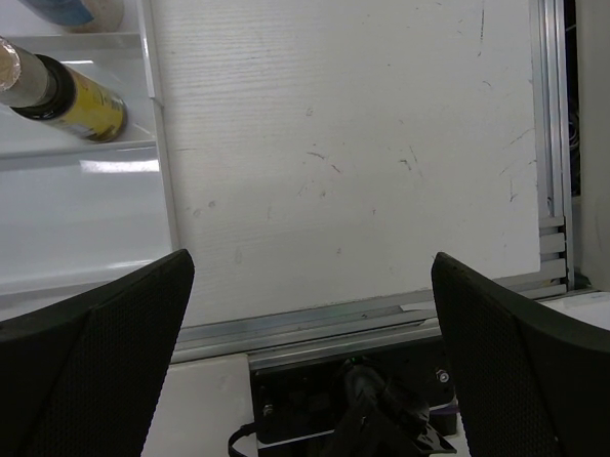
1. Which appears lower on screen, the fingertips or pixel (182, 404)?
Pixel (182, 404) is lower in the image.
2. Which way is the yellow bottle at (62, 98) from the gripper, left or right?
For the yellow bottle at (62, 98), it's left.
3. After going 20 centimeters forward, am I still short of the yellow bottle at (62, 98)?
no
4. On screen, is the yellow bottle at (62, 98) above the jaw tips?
Yes.
